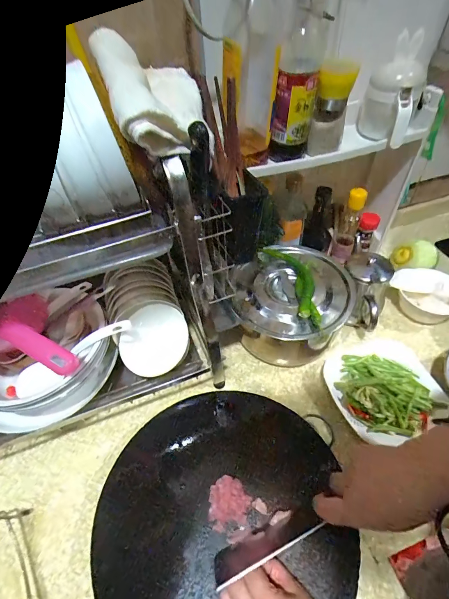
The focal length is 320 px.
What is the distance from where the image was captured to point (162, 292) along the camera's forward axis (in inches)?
21.64

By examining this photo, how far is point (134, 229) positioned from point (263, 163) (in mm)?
263

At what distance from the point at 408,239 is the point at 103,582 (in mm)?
1008

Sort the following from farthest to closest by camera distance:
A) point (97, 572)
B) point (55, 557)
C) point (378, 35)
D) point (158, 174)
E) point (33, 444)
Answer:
1. point (33, 444)
2. point (378, 35)
3. point (55, 557)
4. point (97, 572)
5. point (158, 174)

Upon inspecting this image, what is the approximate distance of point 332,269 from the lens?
60.7 cm

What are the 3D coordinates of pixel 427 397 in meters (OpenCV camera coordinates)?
(0.334, 0.161, 0.530)

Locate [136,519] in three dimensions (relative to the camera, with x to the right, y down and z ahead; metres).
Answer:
(-0.119, 0.296, 0.431)

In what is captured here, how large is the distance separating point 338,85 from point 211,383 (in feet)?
1.656

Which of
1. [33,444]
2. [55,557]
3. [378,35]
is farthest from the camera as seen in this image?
[33,444]

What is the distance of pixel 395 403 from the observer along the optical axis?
51.9 centimetres

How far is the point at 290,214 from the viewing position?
64.6cm

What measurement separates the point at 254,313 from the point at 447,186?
0.657 meters

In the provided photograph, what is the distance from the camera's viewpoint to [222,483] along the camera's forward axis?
433 mm

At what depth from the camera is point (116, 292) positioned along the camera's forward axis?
0.543 meters

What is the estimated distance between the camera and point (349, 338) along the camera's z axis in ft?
2.149

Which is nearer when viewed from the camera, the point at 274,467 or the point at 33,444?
the point at 274,467

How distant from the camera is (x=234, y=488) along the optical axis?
0.434 metres

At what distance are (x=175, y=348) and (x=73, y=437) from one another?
0.230m

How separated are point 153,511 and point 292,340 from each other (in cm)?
31.3

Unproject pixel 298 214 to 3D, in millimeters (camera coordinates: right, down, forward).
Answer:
(149, -171, 651)

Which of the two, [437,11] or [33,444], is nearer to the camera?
[437,11]

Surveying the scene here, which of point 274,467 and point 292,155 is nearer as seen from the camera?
point 274,467

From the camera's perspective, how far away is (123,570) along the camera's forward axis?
0.400m
